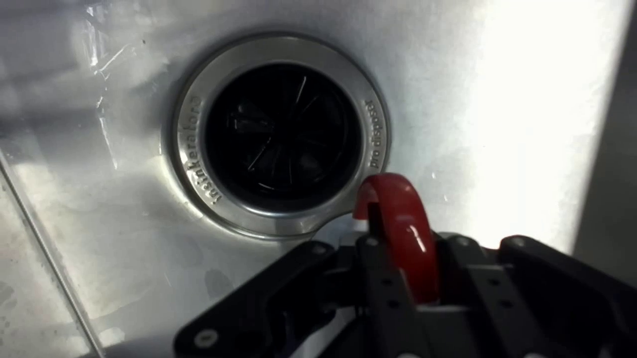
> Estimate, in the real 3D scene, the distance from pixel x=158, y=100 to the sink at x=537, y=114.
Approx. 7.9 inches
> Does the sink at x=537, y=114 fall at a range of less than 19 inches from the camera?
Yep
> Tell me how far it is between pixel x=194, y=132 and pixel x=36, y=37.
Approx. 3.1 inches
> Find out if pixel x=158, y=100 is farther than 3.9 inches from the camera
Yep
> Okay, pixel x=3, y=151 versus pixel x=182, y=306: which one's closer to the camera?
Pixel x=3, y=151
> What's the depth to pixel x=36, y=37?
Approx. 6.5 inches
